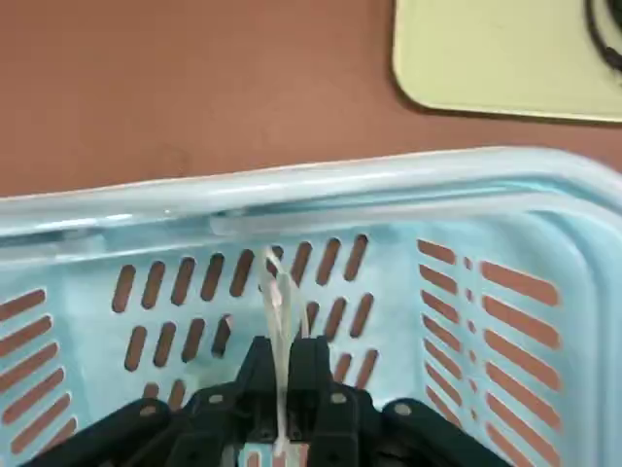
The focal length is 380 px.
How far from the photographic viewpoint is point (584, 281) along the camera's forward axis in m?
0.132

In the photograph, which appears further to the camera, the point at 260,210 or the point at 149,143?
the point at 149,143

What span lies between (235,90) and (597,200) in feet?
0.742

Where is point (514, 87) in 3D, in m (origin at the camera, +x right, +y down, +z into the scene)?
(0.152, -0.114, 0.282)

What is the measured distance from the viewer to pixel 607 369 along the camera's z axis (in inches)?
5.28

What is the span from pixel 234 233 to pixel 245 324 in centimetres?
19.7

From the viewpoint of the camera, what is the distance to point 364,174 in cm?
10.4

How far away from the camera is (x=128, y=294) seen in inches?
10.97

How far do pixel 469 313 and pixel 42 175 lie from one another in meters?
0.297

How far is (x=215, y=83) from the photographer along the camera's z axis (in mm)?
261

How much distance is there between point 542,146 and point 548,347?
200mm

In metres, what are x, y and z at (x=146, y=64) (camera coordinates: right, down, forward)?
(-0.115, -0.118, 0.255)

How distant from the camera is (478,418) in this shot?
226 mm

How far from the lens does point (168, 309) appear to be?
0.283 m

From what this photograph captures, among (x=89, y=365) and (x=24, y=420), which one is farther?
(x=89, y=365)

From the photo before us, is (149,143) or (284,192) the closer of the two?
(284,192)

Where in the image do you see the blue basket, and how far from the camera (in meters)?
(292, 184), 0.102 meters

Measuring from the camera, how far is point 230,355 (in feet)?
0.963
